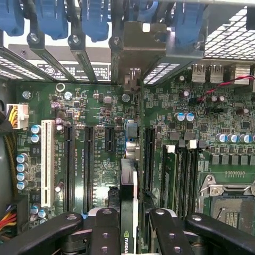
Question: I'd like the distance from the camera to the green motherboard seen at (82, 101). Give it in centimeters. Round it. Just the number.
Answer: 21

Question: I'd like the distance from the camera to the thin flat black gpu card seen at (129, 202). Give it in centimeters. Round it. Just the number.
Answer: 13

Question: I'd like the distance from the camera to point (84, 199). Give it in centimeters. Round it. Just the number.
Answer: 22

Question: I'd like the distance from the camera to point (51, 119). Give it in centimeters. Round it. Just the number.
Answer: 21

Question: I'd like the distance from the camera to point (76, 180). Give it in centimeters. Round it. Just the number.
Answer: 21

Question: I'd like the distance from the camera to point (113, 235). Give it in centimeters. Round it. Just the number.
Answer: 8

